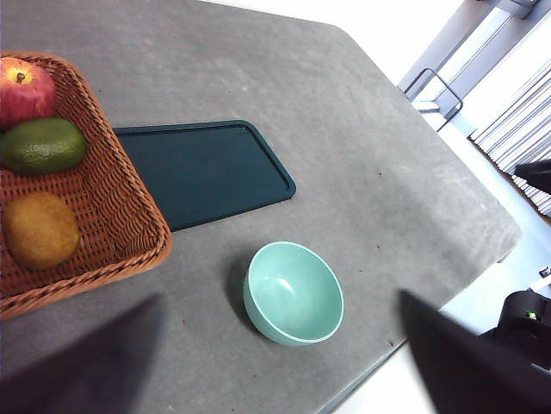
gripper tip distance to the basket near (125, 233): 32.6 cm
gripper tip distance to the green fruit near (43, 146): 36.3 cm
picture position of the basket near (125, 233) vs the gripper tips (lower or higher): higher
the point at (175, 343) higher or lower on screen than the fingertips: lower
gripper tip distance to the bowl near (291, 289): 37.5 cm
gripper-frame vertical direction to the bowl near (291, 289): down
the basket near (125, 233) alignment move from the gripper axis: left: 16.3 cm and down: 9.6 cm
